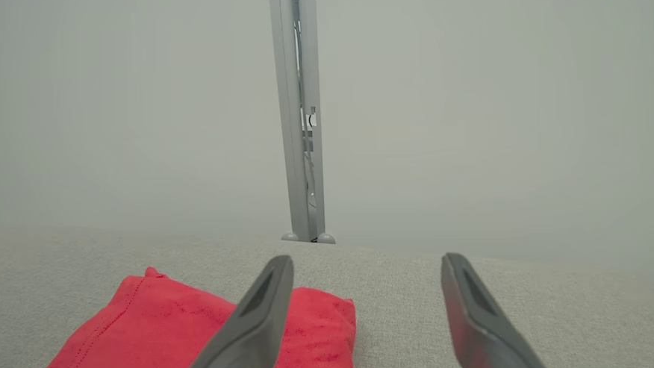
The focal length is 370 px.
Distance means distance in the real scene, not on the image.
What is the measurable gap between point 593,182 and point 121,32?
90.9cm

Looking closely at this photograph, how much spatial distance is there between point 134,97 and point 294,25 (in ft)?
1.176

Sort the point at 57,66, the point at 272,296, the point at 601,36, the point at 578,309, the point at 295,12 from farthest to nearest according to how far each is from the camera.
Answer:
the point at 57,66
the point at 295,12
the point at 601,36
the point at 578,309
the point at 272,296

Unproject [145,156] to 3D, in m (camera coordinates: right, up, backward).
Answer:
(-0.383, 0.056, -0.827)

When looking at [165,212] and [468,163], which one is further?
[165,212]

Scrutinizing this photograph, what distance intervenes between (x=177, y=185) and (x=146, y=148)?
95 mm

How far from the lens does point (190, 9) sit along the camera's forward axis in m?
0.715

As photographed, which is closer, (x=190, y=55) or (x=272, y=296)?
(x=272, y=296)

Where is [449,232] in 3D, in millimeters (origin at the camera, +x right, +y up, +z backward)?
(245, -95, -711)

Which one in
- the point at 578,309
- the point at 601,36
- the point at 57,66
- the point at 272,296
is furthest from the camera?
the point at 57,66

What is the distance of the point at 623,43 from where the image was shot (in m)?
0.550

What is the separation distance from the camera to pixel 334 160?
0.738 metres

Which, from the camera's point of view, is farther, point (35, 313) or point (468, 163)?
point (468, 163)

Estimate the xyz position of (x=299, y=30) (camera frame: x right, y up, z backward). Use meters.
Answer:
(-0.046, 0.268, -0.690)

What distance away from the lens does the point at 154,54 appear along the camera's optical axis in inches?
29.74

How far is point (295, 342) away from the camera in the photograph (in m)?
0.241

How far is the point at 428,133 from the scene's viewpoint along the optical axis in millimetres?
673

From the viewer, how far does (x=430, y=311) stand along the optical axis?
31.7cm

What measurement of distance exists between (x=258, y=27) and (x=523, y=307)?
61.8 centimetres

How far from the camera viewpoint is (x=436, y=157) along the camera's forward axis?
2.230 feet

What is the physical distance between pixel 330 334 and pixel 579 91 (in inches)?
23.30

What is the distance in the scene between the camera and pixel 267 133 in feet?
2.448

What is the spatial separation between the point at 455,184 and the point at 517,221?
141 mm
